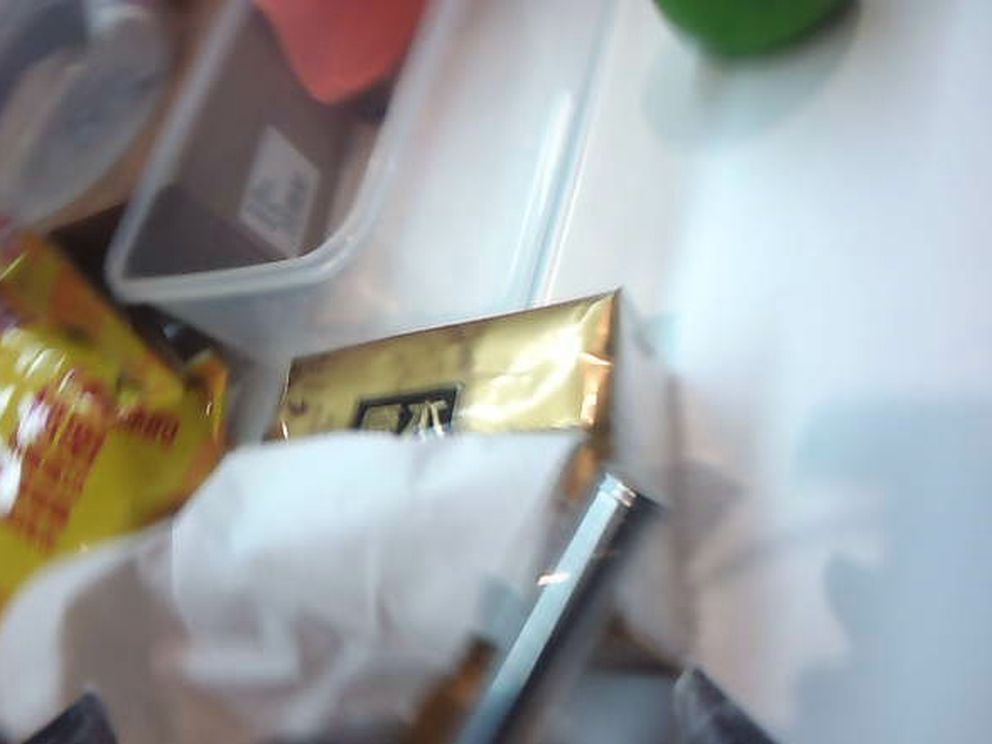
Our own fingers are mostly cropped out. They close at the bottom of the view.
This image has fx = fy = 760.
- the yellow snack bag at (x=64, y=437) distance (gripper tips): 19 centimetres.
